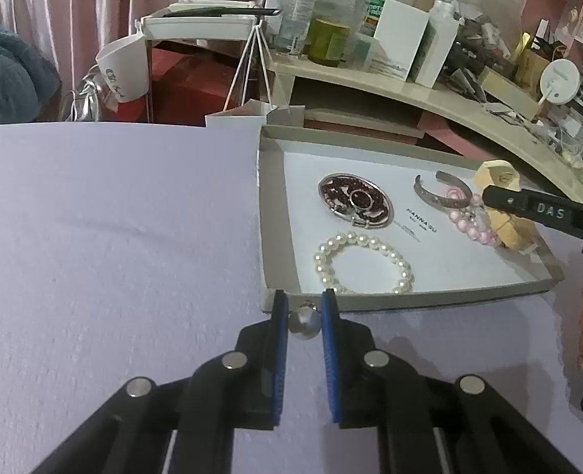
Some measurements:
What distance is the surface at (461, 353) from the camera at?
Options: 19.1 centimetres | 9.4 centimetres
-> 19.1 centimetres
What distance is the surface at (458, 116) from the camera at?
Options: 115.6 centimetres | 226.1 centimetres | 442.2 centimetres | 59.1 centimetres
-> 59.1 centimetres
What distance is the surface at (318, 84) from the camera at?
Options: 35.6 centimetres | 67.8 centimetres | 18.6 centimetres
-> 67.8 centimetres
